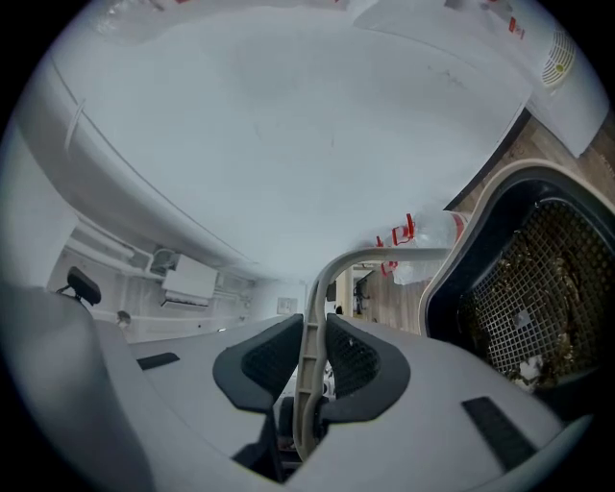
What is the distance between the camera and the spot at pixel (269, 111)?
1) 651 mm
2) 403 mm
2
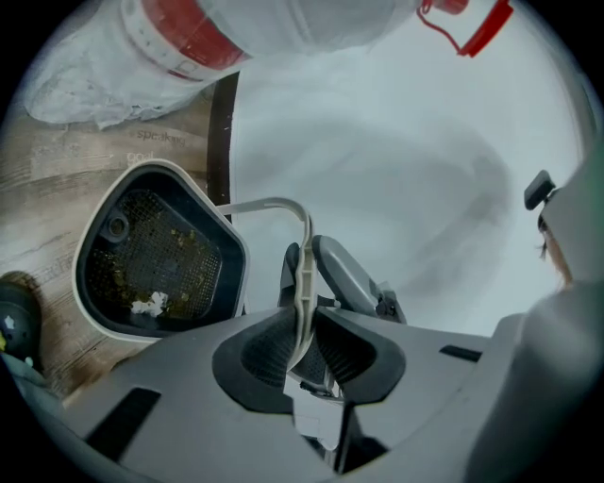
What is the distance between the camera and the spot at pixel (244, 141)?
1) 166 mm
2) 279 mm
2
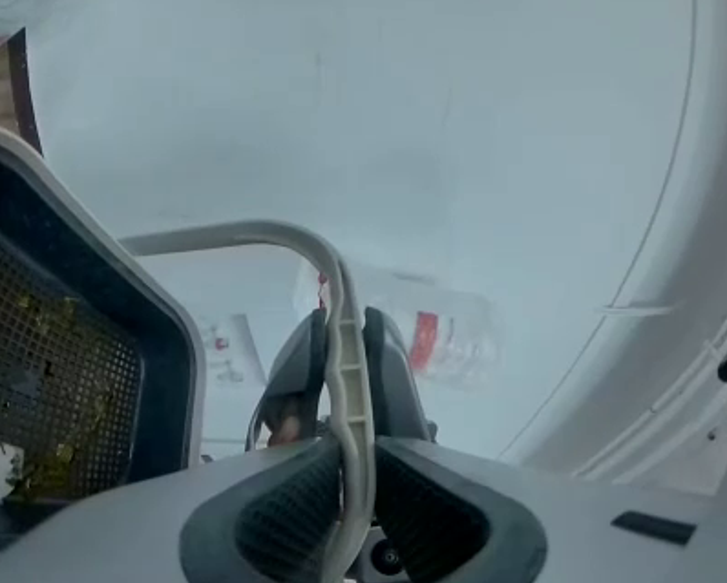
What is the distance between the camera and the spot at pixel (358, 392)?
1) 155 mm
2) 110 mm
2
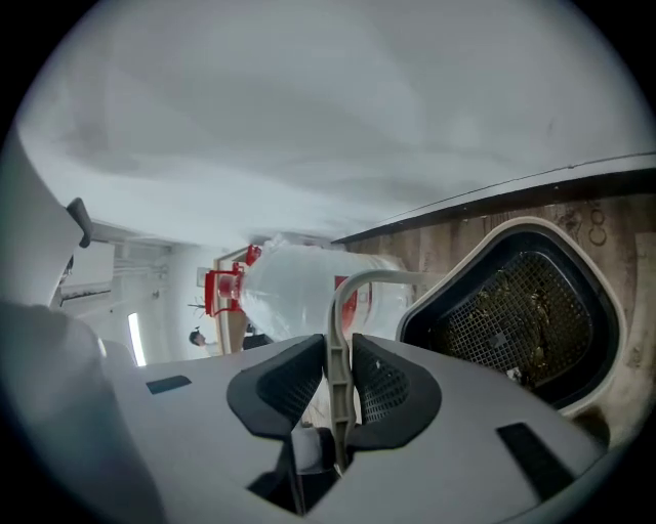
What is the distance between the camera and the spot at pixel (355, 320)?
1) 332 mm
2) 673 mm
1
